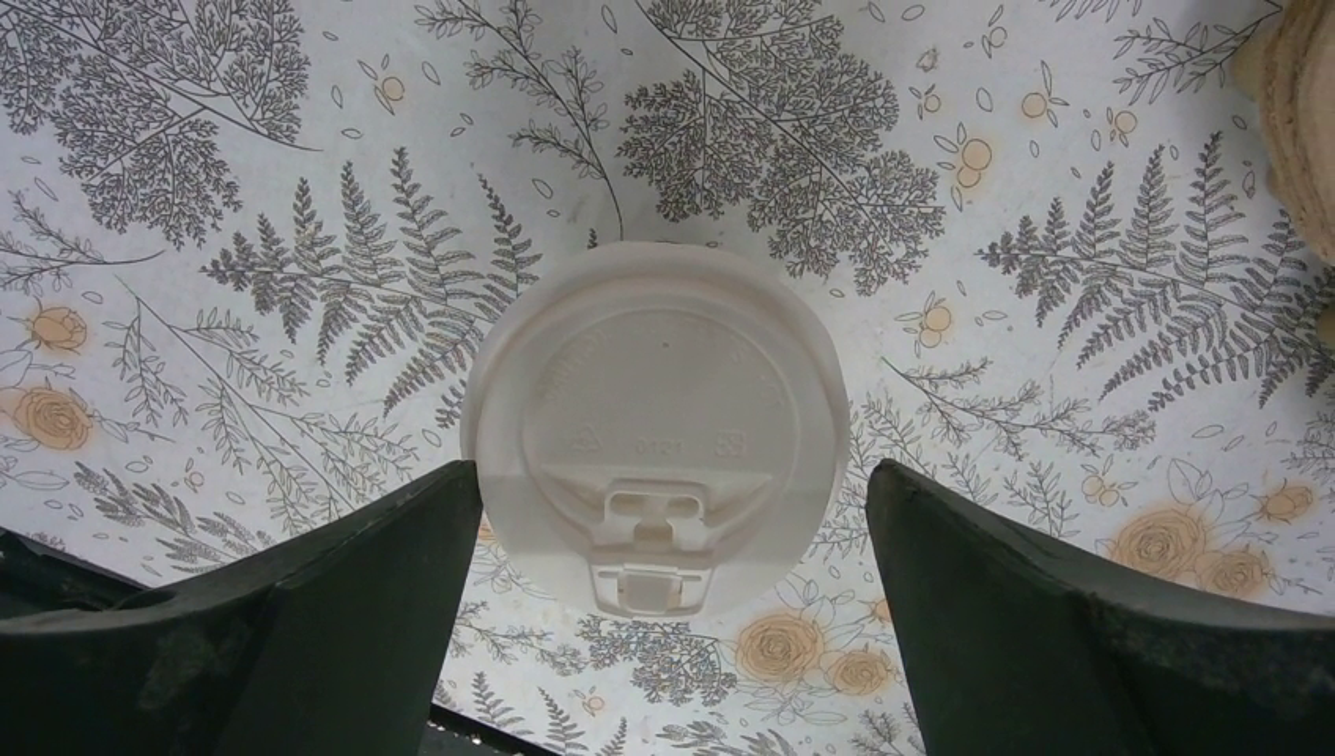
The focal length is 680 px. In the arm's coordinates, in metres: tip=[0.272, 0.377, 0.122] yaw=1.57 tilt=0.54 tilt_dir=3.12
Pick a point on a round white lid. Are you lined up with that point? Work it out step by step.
Round white lid: pixel (655, 440)
Spot straight below the gripper: (670, 469)
Offset right in the picture ≈ -0.002 m
Offset up in the picture ≈ 0.011 m
Picture right, in the arm's axes = (cos(yaw), sin(yaw)) = (cos(1.57), sin(1.57)) = (0.001, 1.000)
Picture up, in the arm's axes = (-sin(yaw), cos(yaw)) = (-1.000, 0.001)
Move = offset right × picture right + offset up × picture up = -0.002 × (0.001, 1.000) + 0.011 × (-1.000, 0.001) = (-0.011, -0.002) m
Goal = tip + move = (0.272, 0.377) + (-0.011, -0.002) = (0.261, 0.375) m
Distance to move = √((-0.011)² + (-0.002)²) = 0.011 m
Lined up (within 0.02 m)? 0.011 < 0.02, so yes
